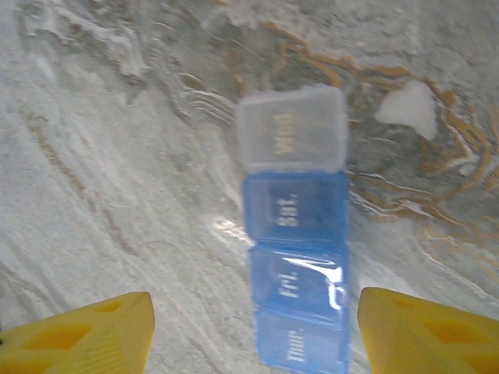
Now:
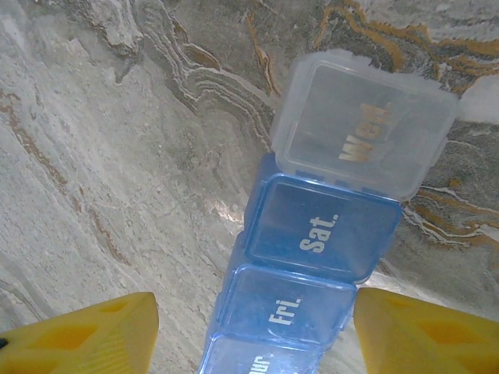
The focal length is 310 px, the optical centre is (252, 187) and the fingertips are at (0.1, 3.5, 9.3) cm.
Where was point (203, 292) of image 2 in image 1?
[199, 274]
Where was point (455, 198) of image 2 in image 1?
[384, 181]
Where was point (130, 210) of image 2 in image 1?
[138, 208]
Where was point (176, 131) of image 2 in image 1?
[175, 141]
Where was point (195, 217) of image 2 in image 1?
[191, 209]
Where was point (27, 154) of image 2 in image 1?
[51, 166]
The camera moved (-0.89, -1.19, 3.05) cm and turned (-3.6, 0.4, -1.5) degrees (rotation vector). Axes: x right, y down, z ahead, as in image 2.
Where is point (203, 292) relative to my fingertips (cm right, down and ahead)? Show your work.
Match in image 1: (199, 274)
Lens distortion: small
With the camera's turn undone = (199, 274) rotated by (3.6, -0.4, 1.5) degrees = (196, 252)
Parallax in y = 252 - 292 = -40 px
Pixels from centre = 252 - 187 = 65 px
Depth = (focal length × move down - pixels from centre × move ahead) / parallax = (310 × (-1.19) - 65 × 3.05) / (-40) = (-368.9 - 198.25) / (-40) = -567.15 / (-40) = 14.2 cm
Right of the camera = (x - centre x) × depth / focal length = (203 - 252) × 14.2 / 310 = -2.2 cm
Down from the camera = (y - centre y) × depth / focal length = (292 - 187) × 14.2 / 310 = 4.8 cm
From the fingertips = (right, down, depth) - fingertips = (-2.2, 4.8, 14.2) - (0.1, 3.5, 9.3) = (-2.3, 1.3, 4.9) cm
Between the fingers? no
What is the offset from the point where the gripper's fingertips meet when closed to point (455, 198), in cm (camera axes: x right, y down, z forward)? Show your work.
Match in image 1: (384, 181)
Lens distortion: small
With the camera's turn undone = (384, 181) rotated by (3.6, -0.4, 1.5) degrees = (382, 165)
Parallax in x = 382 - 455 = -73 px
Pixels from centre = 382 - 252 = 130 px
Depth = (focal length × move right - pixels from centre × move ahead) / parallax = (310 × (-0.89) - 130 × 3.05) / (-73) = (-275.9 - 396.5) / (-73) = -672.4 / (-73) = 9.2 cm
Right of the camera = (x - centre x) × depth / focal length = (455 - 252) × 9.2 / 310 = 6.0 cm
Down from the camera = (y - centre y) × depth / focal length = (198 - 187) × 9.2 / 310 = 0.3 cm
From the fingertips = (right, down, depth) - fingertips = (6.0, 0.3, 9.2) - (0.1, 3.5, 9.3) = (5.9, -3.2, -0.1) cm
Between the fingers? no
